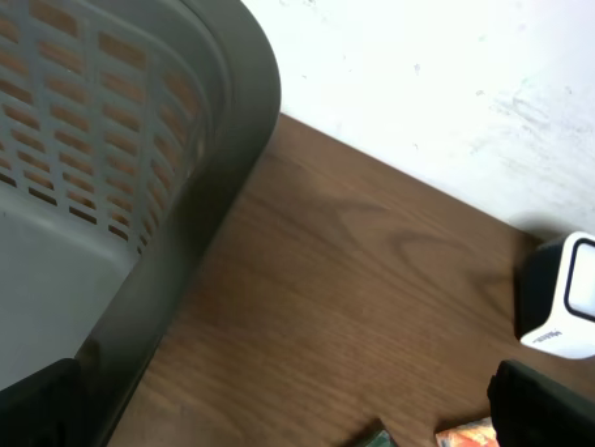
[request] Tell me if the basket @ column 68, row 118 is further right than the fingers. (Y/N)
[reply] N
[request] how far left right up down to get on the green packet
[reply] right by 8.7cm and down by 25.2cm
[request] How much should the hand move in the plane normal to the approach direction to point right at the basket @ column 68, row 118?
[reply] left by 12.5cm and up by 2.5cm
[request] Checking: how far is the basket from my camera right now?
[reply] approx. 24.8cm
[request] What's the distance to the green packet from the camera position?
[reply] approx. 36.6cm
